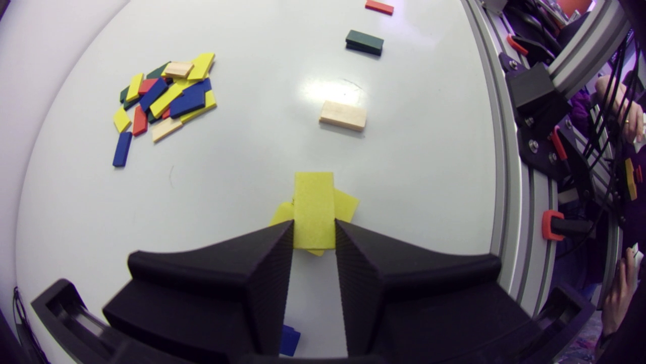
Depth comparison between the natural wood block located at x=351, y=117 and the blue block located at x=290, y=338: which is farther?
The natural wood block.
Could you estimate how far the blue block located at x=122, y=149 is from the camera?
0.196 metres.
